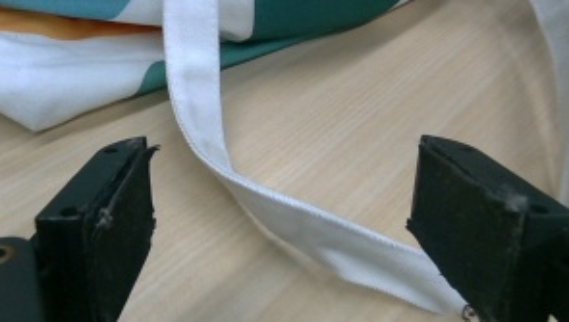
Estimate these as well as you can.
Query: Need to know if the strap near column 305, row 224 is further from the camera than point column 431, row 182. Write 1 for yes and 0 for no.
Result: 1
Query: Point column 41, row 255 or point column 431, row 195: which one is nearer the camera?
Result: point column 41, row 255
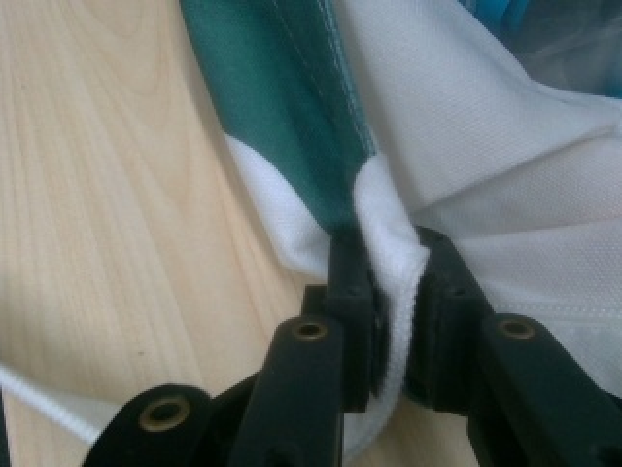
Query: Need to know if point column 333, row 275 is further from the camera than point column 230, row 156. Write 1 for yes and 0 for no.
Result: 0
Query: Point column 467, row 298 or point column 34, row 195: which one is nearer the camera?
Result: point column 467, row 298
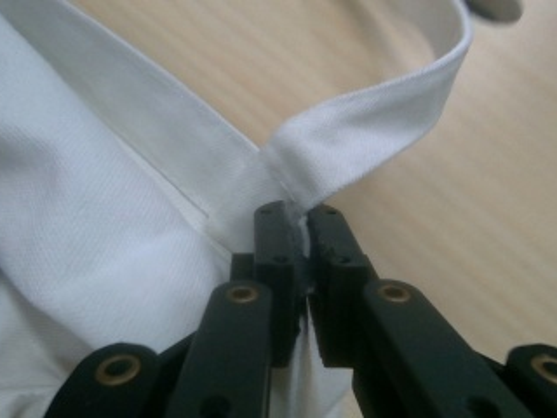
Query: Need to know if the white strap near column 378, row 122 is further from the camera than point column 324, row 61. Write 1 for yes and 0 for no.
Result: 0
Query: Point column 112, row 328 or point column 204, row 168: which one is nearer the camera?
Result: point column 112, row 328
